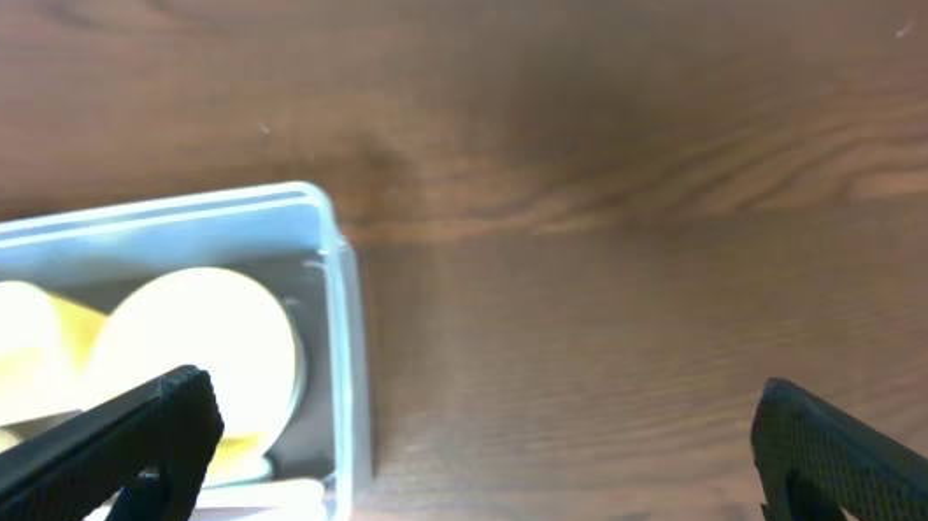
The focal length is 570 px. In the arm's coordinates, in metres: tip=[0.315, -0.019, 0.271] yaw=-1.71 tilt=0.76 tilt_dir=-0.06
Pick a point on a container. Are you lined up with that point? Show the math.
Container: pixel (258, 230)
Where the gripper would land if lowered straight down: (513, 411)
Gap right in the image ≈ -0.153 m
Gap up in the image ≈ 0.105 m
Image right, in the arm's axes = (cos(yaw), sin(yaw)) = (cos(-1.71), sin(-1.71)) = (-0.139, -0.990)
Image up, in the arm's axes = (-sin(yaw), cos(yaw)) = (0.990, -0.139)
Move = gap right × image right + gap up × image up = -0.153 × (-0.139, -0.990) + 0.105 × (0.990, -0.139) = (0.125, 0.137) m
New position = tip + move = (0.315, -0.019) + (0.125, 0.137) = (0.440, 0.118) m
Length of the move = √(0.125² + 0.137²) = 0.185 m
Lined up (within 0.02 m)? 0.185 ≥ 0.02, so no
